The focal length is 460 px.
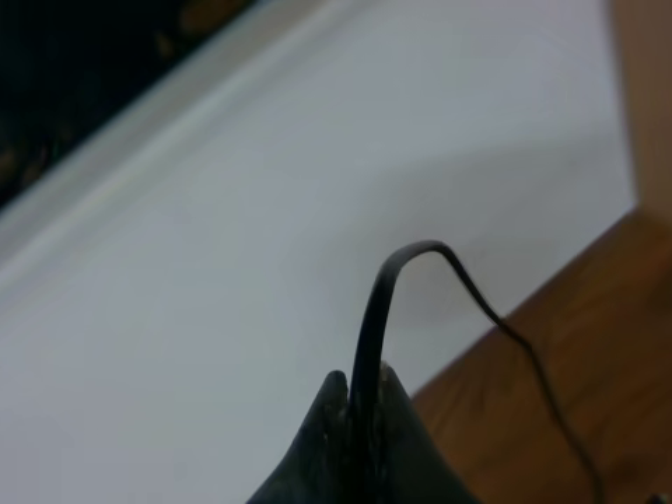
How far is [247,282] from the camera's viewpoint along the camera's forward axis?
0.330 m

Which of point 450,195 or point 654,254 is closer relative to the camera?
point 450,195

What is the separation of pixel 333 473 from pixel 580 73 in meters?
0.404

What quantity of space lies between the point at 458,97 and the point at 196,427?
333mm

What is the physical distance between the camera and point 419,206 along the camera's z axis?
1.195 ft

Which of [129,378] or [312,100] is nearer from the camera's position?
[312,100]

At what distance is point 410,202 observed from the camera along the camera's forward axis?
0.358 metres

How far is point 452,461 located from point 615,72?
14.90 inches

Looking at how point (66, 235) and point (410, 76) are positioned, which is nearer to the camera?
point (66, 235)

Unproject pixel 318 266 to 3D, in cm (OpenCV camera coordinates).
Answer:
(-1.3, 1.1, 35.1)

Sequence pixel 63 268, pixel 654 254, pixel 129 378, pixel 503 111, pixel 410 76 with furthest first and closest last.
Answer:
pixel 654 254
pixel 503 111
pixel 129 378
pixel 410 76
pixel 63 268

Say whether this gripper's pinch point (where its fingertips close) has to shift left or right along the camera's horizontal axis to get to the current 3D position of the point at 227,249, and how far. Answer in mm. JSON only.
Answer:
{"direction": "left", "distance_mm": 76}

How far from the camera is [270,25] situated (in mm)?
299

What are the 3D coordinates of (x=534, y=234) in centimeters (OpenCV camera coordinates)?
(19.5, -1.7, 44.1)

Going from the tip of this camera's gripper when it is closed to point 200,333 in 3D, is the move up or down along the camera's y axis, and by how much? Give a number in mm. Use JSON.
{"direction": "down", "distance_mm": 26}

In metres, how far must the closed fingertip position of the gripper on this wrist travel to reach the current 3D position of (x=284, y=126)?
0.228

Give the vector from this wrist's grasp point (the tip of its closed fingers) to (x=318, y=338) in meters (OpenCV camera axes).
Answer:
(-0.017, 0.038, 0.291)

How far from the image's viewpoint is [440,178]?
14.17 inches

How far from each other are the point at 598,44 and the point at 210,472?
0.491 meters

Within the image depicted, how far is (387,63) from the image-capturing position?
296mm

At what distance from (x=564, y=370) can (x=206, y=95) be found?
40.5cm

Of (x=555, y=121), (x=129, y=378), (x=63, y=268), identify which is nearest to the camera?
(x=63, y=268)

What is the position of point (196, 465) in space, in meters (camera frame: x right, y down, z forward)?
(-0.121, 0.186, 0.398)

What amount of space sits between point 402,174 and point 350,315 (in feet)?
0.420

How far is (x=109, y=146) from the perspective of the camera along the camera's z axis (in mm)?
286

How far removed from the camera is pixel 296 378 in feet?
1.304

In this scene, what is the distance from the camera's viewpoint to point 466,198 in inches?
15.01
